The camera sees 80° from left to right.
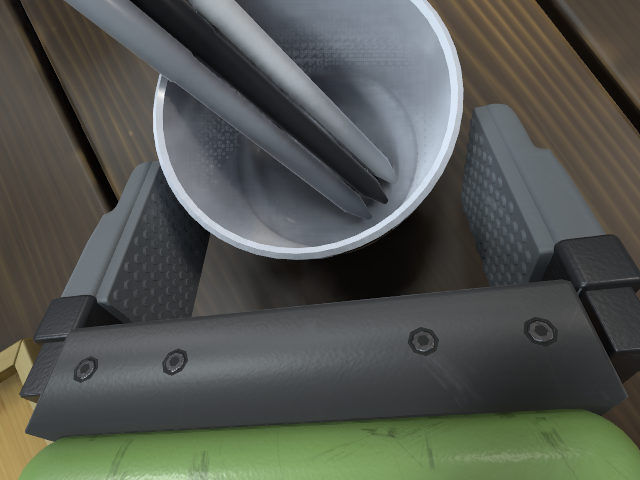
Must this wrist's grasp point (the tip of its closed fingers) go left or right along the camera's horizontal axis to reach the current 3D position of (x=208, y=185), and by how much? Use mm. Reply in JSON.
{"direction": "left", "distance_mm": 37}

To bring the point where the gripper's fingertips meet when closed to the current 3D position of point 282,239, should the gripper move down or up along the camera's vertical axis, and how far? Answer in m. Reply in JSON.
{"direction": "down", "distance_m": 0.020}

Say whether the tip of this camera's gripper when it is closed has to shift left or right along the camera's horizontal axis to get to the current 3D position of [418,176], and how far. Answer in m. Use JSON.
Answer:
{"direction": "right", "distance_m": 0.034}

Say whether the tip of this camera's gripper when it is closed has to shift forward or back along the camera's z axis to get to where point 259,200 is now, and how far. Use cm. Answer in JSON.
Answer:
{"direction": "forward", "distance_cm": 2.9}

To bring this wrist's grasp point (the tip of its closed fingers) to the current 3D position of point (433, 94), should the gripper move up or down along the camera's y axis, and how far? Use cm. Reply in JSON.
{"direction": "up", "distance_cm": 2.3}

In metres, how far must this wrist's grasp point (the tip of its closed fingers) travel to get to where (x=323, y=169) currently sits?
0.006

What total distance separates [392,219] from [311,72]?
3.53 inches

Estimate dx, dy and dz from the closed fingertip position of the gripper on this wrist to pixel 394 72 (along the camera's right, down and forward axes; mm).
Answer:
(26, -39, 6)

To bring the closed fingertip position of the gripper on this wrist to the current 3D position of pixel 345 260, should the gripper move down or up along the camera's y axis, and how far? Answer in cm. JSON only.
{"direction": "down", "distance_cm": 2.9}

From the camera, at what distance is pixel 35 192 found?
187mm

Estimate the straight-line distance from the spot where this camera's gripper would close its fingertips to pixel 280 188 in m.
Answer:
0.04

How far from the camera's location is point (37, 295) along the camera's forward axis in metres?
0.18

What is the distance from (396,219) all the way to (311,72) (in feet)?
0.29

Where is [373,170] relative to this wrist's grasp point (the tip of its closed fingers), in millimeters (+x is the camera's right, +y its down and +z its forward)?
(20, -6, 15)

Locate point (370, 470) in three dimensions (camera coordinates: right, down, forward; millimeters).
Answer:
(7, 31, 51)

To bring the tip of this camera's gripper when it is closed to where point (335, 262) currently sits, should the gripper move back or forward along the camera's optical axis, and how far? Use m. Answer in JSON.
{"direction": "forward", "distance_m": 0.031}

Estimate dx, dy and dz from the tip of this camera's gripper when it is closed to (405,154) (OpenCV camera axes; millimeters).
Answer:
(34, -14, 21)

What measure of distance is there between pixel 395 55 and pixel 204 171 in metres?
0.07

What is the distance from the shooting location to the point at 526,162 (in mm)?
90

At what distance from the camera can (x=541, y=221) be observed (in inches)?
3.15
